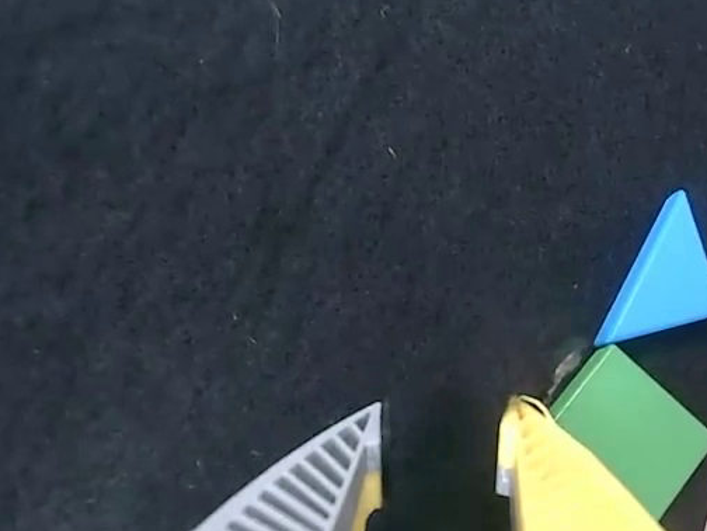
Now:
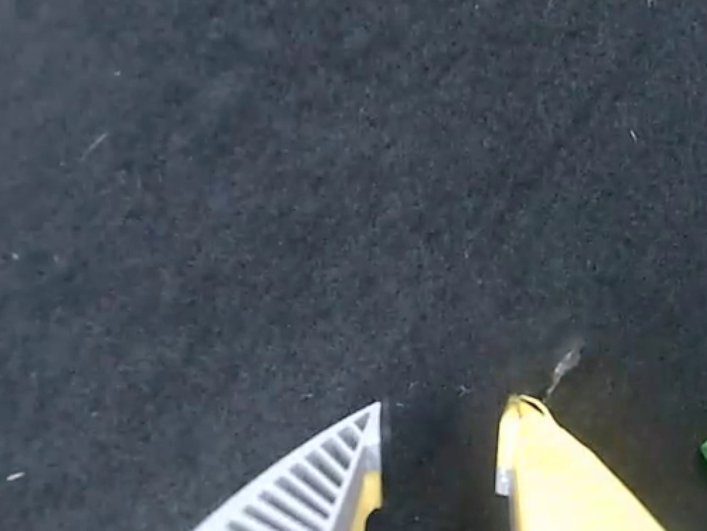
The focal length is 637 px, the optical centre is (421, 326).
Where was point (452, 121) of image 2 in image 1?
[203, 180]
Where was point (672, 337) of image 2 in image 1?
[472, 345]
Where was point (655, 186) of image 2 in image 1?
[428, 197]
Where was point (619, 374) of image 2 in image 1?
[423, 395]
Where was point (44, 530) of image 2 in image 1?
out of view
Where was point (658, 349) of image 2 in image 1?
[459, 360]
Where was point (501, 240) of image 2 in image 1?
[277, 289]
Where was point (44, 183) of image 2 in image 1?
out of view
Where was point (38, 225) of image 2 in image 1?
out of view
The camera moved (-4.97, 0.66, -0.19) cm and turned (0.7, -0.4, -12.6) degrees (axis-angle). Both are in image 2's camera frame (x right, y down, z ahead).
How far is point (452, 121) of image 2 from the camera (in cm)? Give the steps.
Same point in image 1: (203, 180)
Lens distortion: small
Without the rotation = (203, 180) rotated by (-0.7, 0.4, 12.6) degrees = (245, 145)
Parallax in x = 245 - 452 = -207 px
Pixels from centre = 245 - 421 = -176 px
Depth = (focal length × move right - pixels from centre × move ahead) / parallax = (637 × (-4.97) - (-176) × (-0.19)) / (-207) = (-3165.89 - 33.44) / (-207) = -3199.33 / (-207) = 15.5 cm
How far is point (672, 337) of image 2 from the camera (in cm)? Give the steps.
Same point in image 1: (472, 345)
Lens distortion: small
Without the rotation = (472, 345) rotated by (-0.7, 0.4, 12.6) degrees = (470, 364)
Parallax in x = 470 - 672 = -202 px
Pixels from centre = 470 - 421 = 49 px
Depth = (focal length × move right - pixels from centre × move ahead) / parallax = (637 × (-4.97) - 49 × (-0.19)) / (-202) = (-3165.89 - (-9.31)) / (-202) = -3156.58 / (-202) = 15.6 cm
